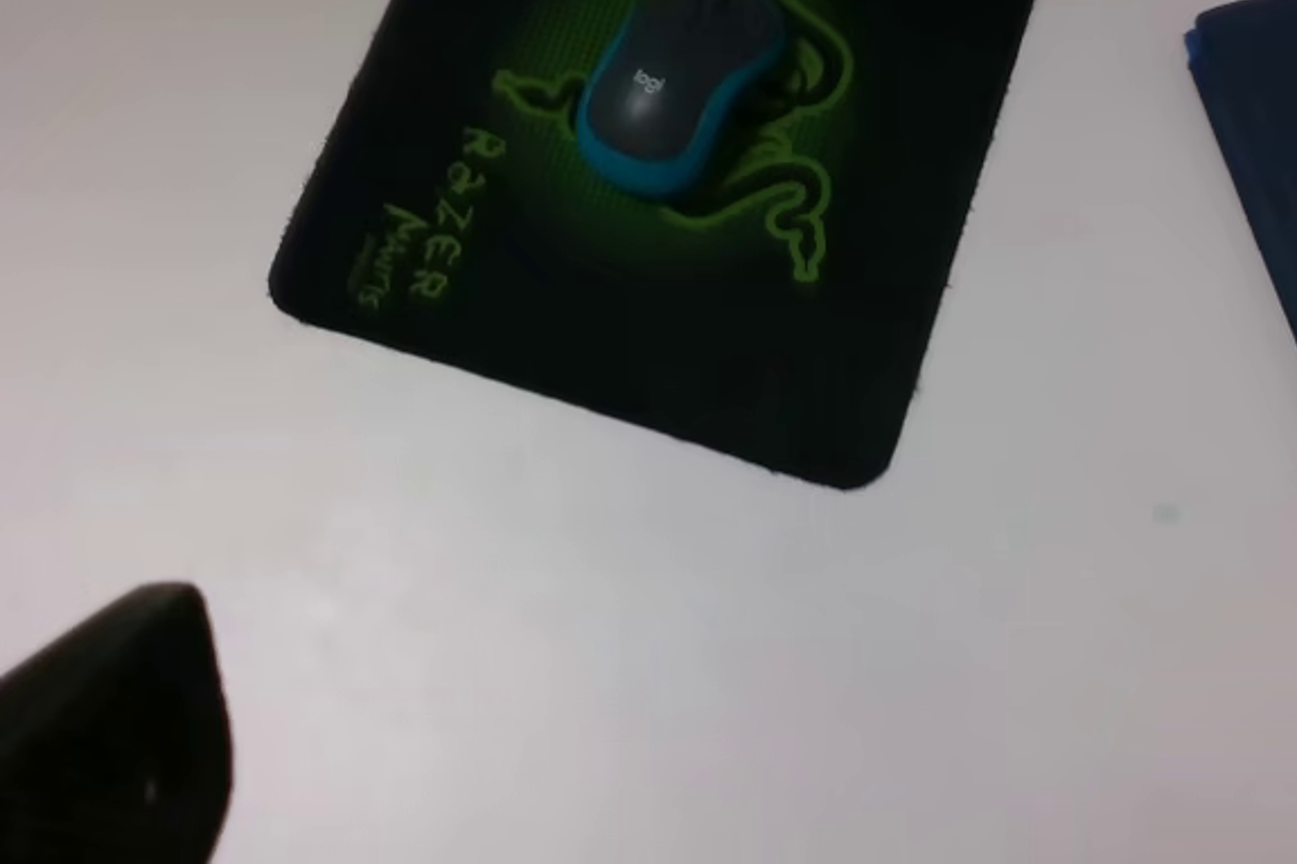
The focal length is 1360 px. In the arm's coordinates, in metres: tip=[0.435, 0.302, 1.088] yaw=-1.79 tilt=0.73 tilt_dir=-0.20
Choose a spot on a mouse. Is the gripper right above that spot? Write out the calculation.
Mouse: at (693, 41)
Spot straight below the gripper: (767, 764)
Error right in the picture: about -0.023 m
Error up in the picture: about 0.251 m
Picture right, in the arm's axes = (cos(yaw), sin(yaw)) = (cos(-1.79), sin(-1.79)) = (-0.217, -0.976)
Picture up, in the arm's axes = (-sin(yaw), cos(yaw)) = (0.976, -0.217)
Move = error right * picture right + error up * picture up = -0.023 * (-0.217, -0.976) + 0.251 * (0.976, -0.217) = (0.250, -0.032) m
New position = tip + move = (0.435, 0.302) + (0.250, -0.032) = (0.685, 0.270) m
Distance to move = sqrt(0.250^2 + (-0.032)^2) = 0.252 m
Lined up (within 0.02 m)? 0.252 >= 0.02, so no
